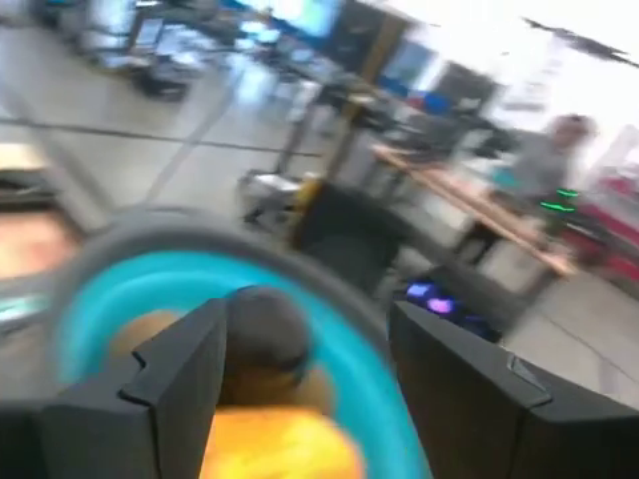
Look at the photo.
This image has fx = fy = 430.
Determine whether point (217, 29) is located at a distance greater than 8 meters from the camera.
no
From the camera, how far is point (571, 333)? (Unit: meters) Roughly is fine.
3.9 meters
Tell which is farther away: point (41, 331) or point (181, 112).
point (181, 112)
